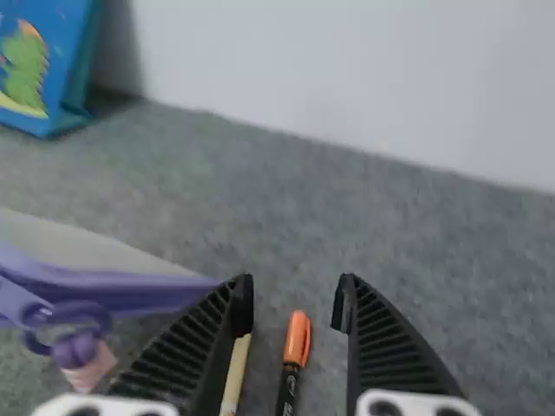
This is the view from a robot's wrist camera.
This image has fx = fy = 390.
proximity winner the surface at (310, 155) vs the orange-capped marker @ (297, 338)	orange-capped marker @ (297, 338)
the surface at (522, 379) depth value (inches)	10.6
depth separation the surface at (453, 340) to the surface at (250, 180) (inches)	5.3
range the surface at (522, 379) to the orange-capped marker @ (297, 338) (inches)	6.2
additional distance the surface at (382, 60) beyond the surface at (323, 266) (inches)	2.7
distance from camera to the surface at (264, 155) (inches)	18.1
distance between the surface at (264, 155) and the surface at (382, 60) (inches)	6.5
